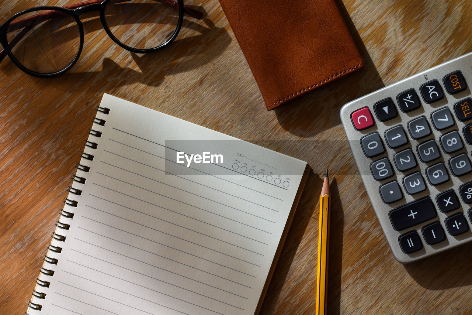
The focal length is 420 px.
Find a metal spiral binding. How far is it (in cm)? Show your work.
Location: (67, 214)
Opposite edges: (27, 313), (104, 108)
Size in pixels = √((104 - 27)² + (313 - 108)²) = 219 px
Real size ≈ 14.9 cm
Depth = focal length × real size / size in pixels = 420 × 14.9 / 219 = 28.6 cm
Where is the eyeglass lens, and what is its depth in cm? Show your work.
Location: (45, 40)
Opposite edges: (7, 40), (79, 41)
Size in pixels = √((79 - 7)² + (41 - 40)²) = 72 px
Real size ≈ 4.9 cm
Depth = focal length × real size / size in pixels = 420 × 4.9 / 72 = 28.6 cm
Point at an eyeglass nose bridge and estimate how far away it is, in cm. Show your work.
Location: (87, 9)
Opposite edges: (73, 12), (101, 6)
Size in pixels = √((101 - 73)² + (12 - 6)²) = 29 px
Real size ≈ 1.9 cm
Depth = focal length × real size / size in pixels = 420 × 1.9 / 29 = 27.5 cm
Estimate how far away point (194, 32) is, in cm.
28.4
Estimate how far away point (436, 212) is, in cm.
25.3
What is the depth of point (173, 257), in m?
0.282
